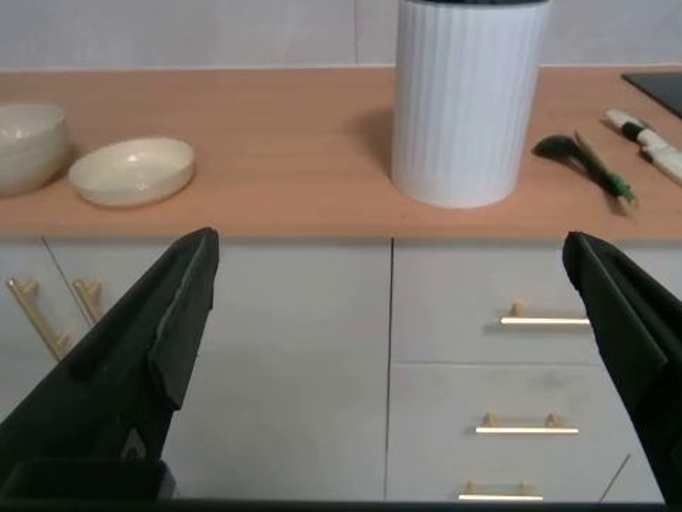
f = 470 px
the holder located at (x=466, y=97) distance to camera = 40.5 cm.
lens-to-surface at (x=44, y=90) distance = 85.0 cm.
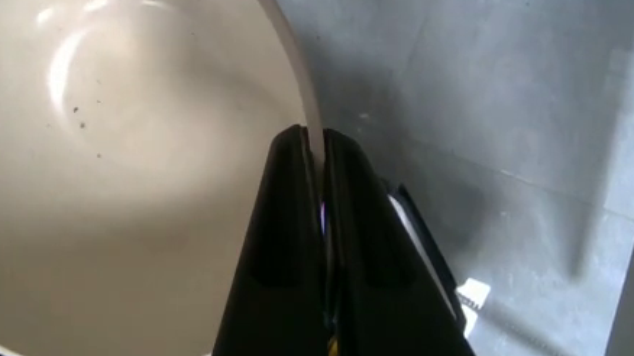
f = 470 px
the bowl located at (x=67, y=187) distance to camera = 18.2 cm.
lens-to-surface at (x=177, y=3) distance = 15.2 cm.
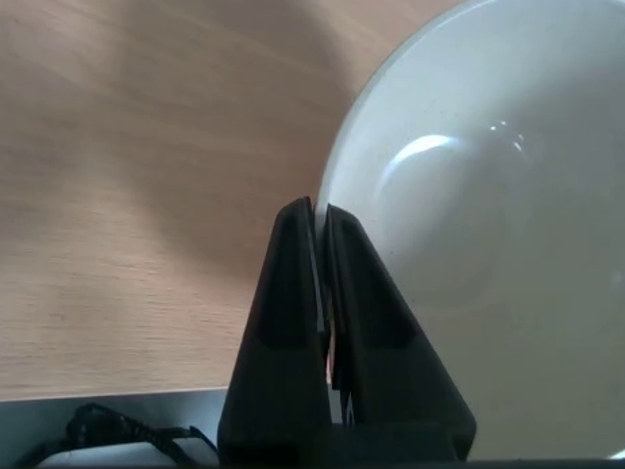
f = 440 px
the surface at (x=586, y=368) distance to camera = 16.1 cm.
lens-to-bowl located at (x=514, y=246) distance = 17.8 cm.
